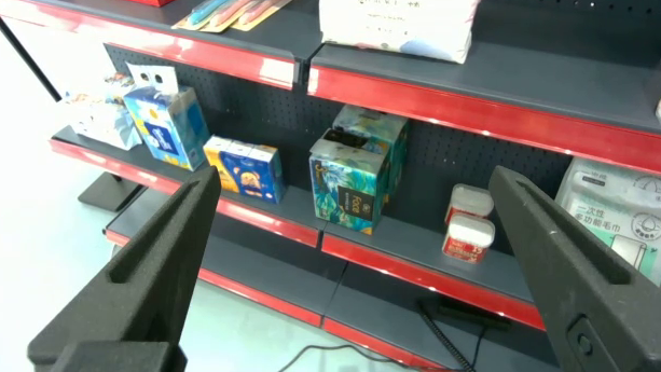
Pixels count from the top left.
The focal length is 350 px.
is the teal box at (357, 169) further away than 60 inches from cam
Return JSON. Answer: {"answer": false}
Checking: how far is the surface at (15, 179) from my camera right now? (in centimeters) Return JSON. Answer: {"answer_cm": 143}
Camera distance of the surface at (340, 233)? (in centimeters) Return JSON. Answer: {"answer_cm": 73}
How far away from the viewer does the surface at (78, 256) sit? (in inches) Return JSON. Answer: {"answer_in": 48}
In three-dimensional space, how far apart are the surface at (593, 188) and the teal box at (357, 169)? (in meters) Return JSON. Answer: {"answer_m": 0.43}
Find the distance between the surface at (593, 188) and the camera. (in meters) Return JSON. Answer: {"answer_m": 0.64}
